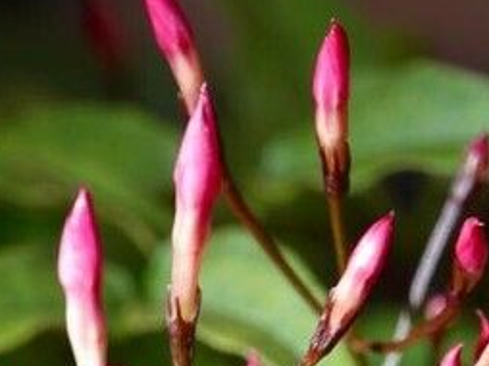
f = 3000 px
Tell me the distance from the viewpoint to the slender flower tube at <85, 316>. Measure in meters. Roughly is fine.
Estimated at 0.22 meters.
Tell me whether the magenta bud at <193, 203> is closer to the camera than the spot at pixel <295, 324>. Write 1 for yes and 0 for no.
1
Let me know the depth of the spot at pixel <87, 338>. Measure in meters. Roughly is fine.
Looks like 0.23 meters.
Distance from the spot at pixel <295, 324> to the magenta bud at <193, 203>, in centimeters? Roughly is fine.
Best guess: 7 centimeters.
